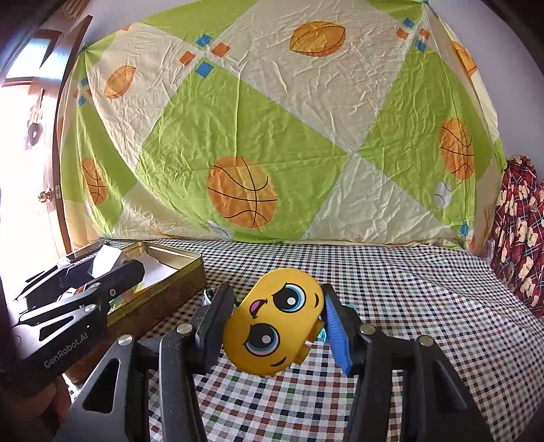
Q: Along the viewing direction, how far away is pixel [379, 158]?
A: The depth is 382 millimetres.
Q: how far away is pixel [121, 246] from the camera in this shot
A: The depth is 492 millimetres.
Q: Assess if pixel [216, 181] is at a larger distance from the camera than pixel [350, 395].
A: yep
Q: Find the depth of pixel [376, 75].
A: About 323 millimetres from the camera.
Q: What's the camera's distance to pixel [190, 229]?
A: Close to 510 millimetres.
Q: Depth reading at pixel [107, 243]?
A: Close to 499 millimetres.
